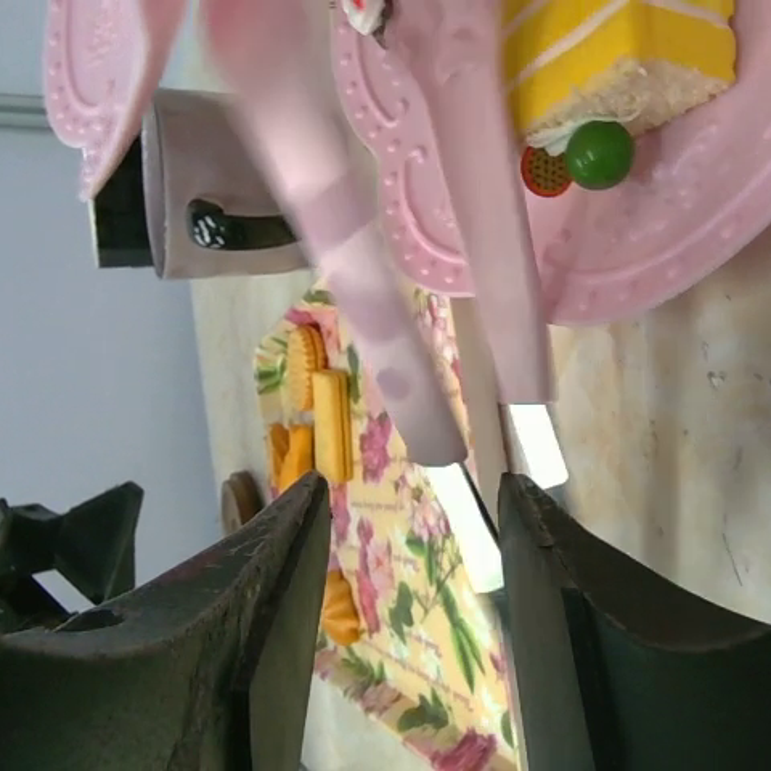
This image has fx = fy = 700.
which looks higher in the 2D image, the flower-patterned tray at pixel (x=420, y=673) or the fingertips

the fingertips

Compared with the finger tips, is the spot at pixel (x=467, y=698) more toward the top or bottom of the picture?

bottom

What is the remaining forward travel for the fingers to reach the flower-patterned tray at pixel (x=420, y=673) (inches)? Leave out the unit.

0.9

